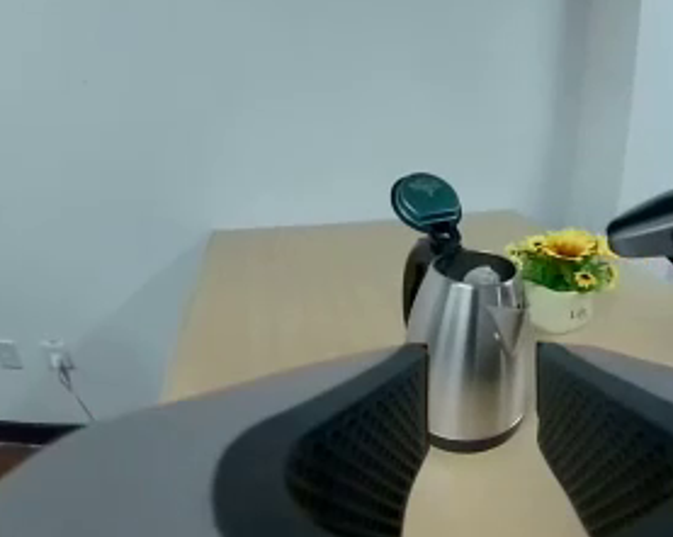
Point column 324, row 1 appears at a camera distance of 87cm.
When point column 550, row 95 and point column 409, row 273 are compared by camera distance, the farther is point column 550, row 95.
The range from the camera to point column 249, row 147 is 102cm.
